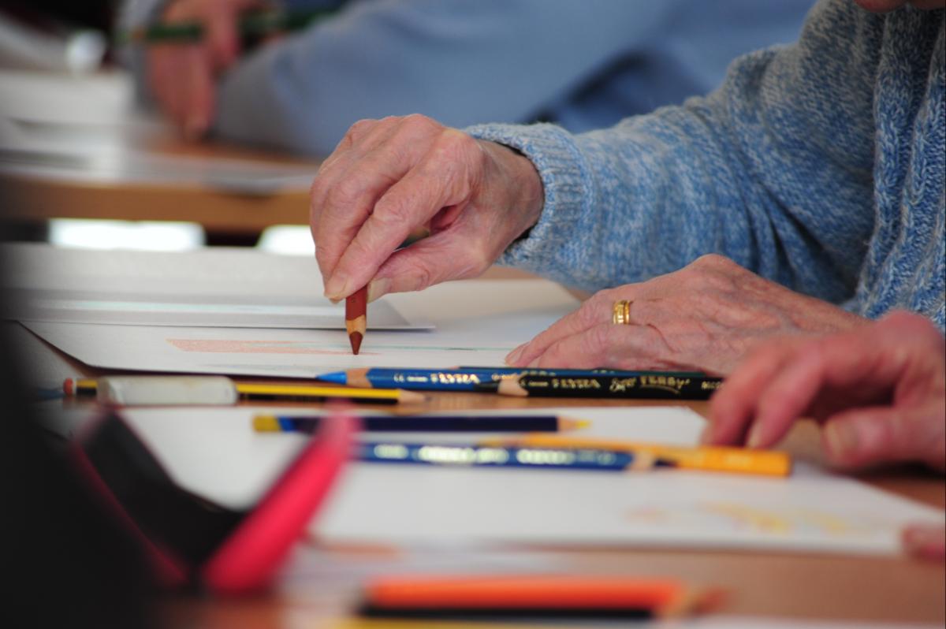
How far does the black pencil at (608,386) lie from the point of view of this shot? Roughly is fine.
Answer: 80 cm.
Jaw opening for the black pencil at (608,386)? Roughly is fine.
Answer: 1 cm.
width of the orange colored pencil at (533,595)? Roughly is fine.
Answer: 1 cm.
